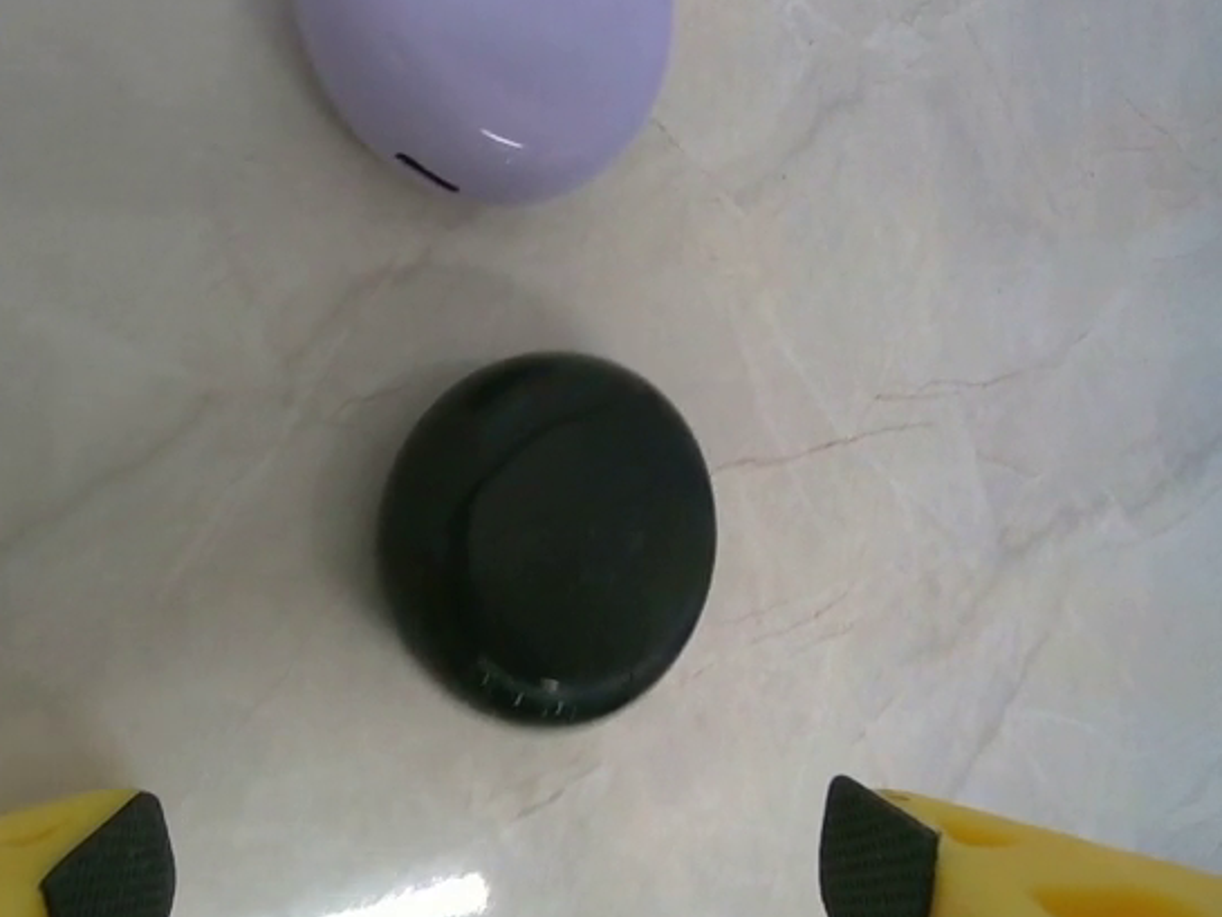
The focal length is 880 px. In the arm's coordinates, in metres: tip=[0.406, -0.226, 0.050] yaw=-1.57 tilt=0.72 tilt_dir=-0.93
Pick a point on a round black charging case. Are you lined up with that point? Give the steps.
Round black charging case: at (552, 539)
Going straight down, the gripper lands at: (368, 761)
Gap right in the image ≈ 0.016 m
Gap up in the image ≈ 0.030 m
Image right, in the arm's axes = (cos(yaw), sin(yaw)) = (cos(-1.57), sin(-1.57)) = (0.001, -1.000)
Image up, in the arm's axes = (-sin(yaw), cos(yaw)) = (1.000, 0.001)
Move = gap right · image right + gap up · image up = 0.016 · (0.001, -1.000) + 0.030 · (1.000, 0.001) = (0.030, -0.016) m
New position = tip + move = (0.406, -0.226) + (0.030, -0.016) = (0.436, -0.242) m
Distance to move = √(0.030² + (-0.016)²) = 0.034 m
Lined up (within 0.02 m)? 0.034 ≥ 0.02, so no
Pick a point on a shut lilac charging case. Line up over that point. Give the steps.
Shut lilac charging case: at (485, 68)
Going straight down, the gripper lands at: (368, 761)
Gap right in the image ≈ 0.005 m
Gap up in the image ≈ 0.084 m
Image right, in the arm's axes = (cos(yaw), sin(yaw)) = (cos(-1.57), sin(-1.57)) = (0.001, -1.000)
Image up, in the arm's axes = (-sin(yaw), cos(yaw)) = (1.000, 0.001)
Move = gap right · image right + gap up · image up = 0.005 · (0.001, -1.000) + 0.084 · (1.000, 0.001) = (0.084, -0.005) m
New position = tip + move = (0.406, -0.226) + (0.084, -0.005) = (0.490, -0.231) m
Distance to move = √(0.084² + (-0.005)²) = 0.084 m
Lined up before moving (within 0.02 m)? 0.084 ≥ 0.02, so no
